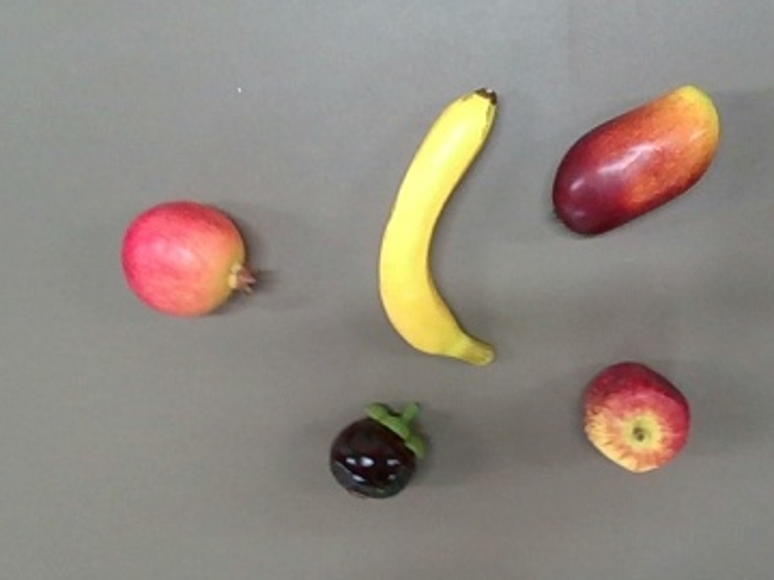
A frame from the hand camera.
| the fruit near (631, 164) end-to-end length (metres) | 0.114 |
| gripper opening for the fruit near (631, 164) (metres) | 0.059 |
| the small red apple near (635, 426) breadth (metres) | 0.073 |
| measured distance the fruit near (631, 164) to the yellow banana near (411, 299) (metres) | 0.170 |
| the yellow banana depth (from camera) (metres) | 0.565 |
